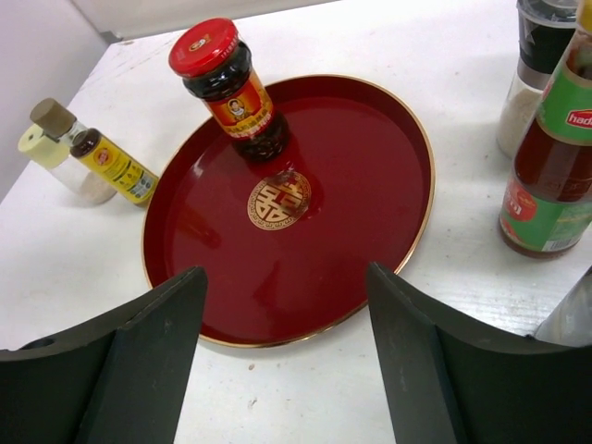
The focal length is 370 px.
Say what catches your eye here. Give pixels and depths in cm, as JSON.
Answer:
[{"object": "round red tray", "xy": [370, 185], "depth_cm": 34.1}, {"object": "green-labelled sauce bottle", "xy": [550, 156], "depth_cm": 18.0}, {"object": "cream-capped bottle", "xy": [55, 162], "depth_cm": 41.9}, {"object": "red-capped jar", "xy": [224, 88], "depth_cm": 31.5}]

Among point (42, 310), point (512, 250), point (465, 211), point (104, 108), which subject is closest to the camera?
point (512, 250)

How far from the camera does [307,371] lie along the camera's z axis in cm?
28.7

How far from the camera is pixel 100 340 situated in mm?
74

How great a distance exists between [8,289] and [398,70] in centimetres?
55.7

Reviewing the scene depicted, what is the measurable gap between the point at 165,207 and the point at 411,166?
10.71 inches

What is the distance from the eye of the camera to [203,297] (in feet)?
0.473

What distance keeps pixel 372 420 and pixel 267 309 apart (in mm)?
120

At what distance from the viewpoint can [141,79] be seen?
0.605 m

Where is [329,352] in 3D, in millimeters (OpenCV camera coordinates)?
(25, 101, 288)

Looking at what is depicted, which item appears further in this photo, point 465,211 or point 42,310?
point 42,310

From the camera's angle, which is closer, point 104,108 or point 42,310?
point 42,310

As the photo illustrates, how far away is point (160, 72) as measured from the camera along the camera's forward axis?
1.941 ft

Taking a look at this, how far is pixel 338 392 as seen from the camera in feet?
0.892

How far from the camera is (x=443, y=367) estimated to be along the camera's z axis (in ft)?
0.229

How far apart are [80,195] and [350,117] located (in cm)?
35.6

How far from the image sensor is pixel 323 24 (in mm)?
493

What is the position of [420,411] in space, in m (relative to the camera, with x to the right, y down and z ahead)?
(0.028, 0.043, 0.083)
